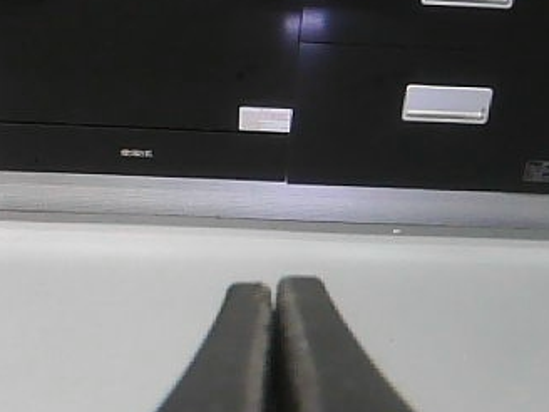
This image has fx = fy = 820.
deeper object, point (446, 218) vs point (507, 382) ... Point (446, 218)
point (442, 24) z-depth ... 1.45 metres
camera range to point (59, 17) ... 1.41 metres
